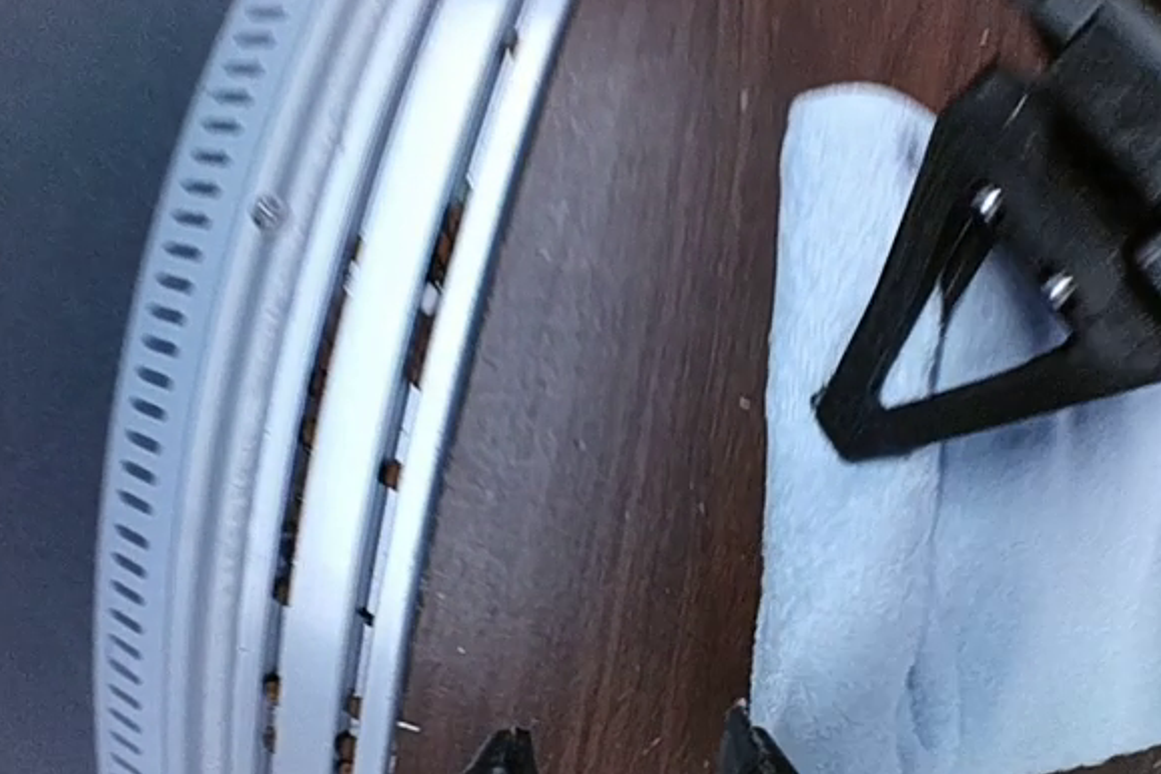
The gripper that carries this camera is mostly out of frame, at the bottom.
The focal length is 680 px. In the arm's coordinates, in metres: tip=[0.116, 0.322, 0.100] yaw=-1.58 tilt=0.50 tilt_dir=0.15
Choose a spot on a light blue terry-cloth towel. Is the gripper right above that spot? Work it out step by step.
Light blue terry-cloth towel: at (997, 606)
Where the gripper would land: (655, 626)
Offset right in the image ≈ 0.094 m
Offset up in the image ≈ 0.001 m
Image right, in the arm's axes = (cos(yaw), sin(yaw)) = (cos(-1.58), sin(-1.58)) = (-0.009, -1.000)
Image up, in the arm's axes = (-sin(yaw), cos(yaw)) = (1.000, -0.009)
Move = offset right × image right + offset up × image up = 0.094 × (-0.009, -1.000) + 0.001 × (1.000, -0.009) = (0.000, -0.094) m
Goal = tip + move = (0.116, 0.322) + (0.000, -0.094) = (0.116, 0.228) m
Length of the move = √(0.000² + (-0.094)²) = 0.094 m
Lined up (within 0.02 m)? 0.094 ≥ 0.02, so no
